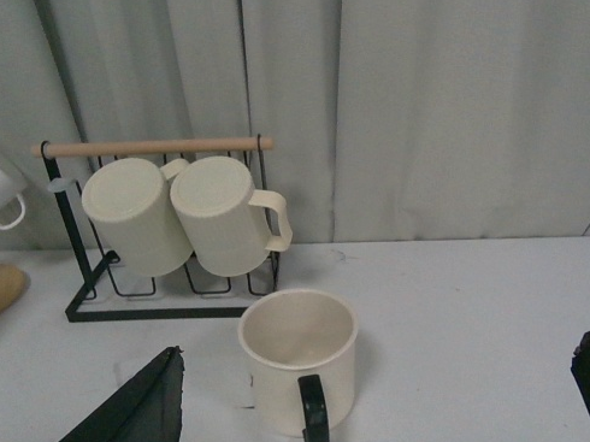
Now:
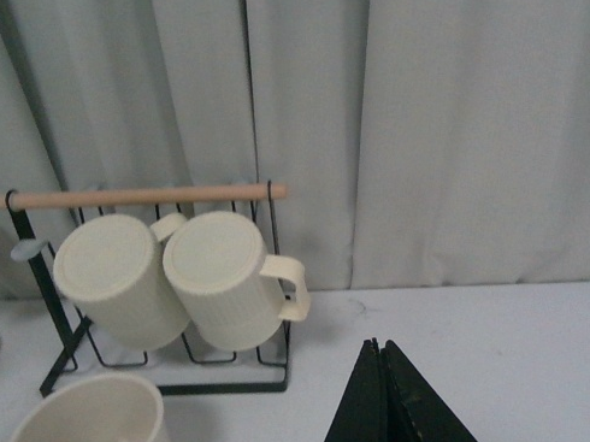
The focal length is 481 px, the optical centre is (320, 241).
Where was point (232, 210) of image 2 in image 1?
[228, 156]
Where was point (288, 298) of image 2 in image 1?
[274, 234]
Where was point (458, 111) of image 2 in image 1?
[418, 79]
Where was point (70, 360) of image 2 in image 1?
[91, 291]
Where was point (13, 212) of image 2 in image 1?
[46, 159]
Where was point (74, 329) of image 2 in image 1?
[94, 267]
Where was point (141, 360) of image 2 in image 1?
[150, 291]
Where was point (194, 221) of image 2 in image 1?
[196, 163]
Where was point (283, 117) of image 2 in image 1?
[271, 83]
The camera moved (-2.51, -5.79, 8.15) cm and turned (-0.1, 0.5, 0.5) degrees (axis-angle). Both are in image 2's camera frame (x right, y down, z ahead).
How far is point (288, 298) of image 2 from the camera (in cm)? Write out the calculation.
In image 1: (274, 234)
Lens distortion: small
With the camera's turn undone = (274, 234) rotated by (0.1, -0.5, -0.5) degrees = (270, 234)
Parallax in y = 234 - 298 = -64 px
Pixels from centre = 234 - 241 = -7 px
Depth = (focal length * move down - pixels from centre * move ahead) / parallax = (481 * (-5.79) - (-7) * 8.15) / (-64) = (-2784.99 - (-57.05)) / (-64) = -2727.94 / (-64) = 42.6 cm
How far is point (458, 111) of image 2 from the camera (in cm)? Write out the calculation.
In image 1: (418, 79)
Lens distortion: small
With the camera's turn undone = (418, 79) rotated by (0.1, -0.5, -0.5) degrees = (412, 78)
Parallax in x = 412 - 458 = -46 px
Pixels from centre = 412 - 320 = 92 px
Depth = (focal length * move right - pixels from centre * move ahead) / parallax = (481 * (-2.51) - 92 * 8.15) / (-46) = (-1207.31 - 749.8) / (-46) = -1957.11 / (-46) = 42.5 cm
